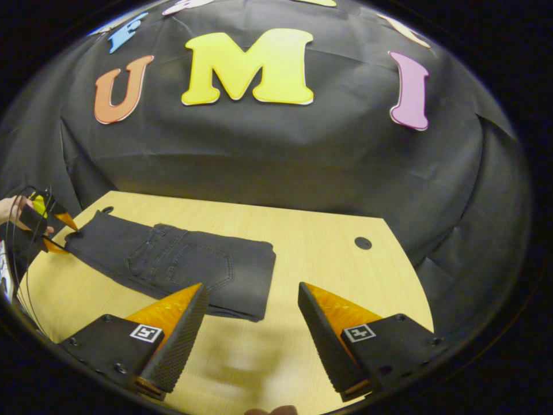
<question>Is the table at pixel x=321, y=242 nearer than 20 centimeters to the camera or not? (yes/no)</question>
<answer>No.</answer>
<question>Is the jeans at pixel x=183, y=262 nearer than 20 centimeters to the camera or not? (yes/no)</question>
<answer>No.</answer>
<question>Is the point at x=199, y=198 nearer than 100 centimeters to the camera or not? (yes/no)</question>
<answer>Yes.</answer>
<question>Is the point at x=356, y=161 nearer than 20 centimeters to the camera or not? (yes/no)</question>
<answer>No.</answer>
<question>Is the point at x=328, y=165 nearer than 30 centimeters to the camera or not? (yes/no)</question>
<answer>No.</answer>
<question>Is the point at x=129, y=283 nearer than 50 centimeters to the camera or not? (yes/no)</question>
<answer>Yes.</answer>
